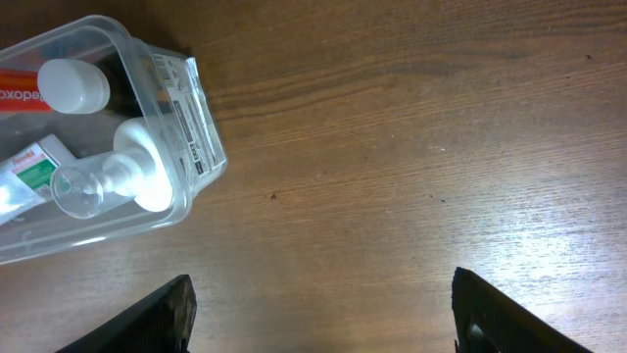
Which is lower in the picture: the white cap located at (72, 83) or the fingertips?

The fingertips.

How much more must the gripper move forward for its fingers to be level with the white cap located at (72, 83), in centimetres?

10.9 centimetres.

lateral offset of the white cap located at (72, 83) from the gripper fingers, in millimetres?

134 millimetres to the left.

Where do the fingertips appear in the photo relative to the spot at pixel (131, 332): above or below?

Above.

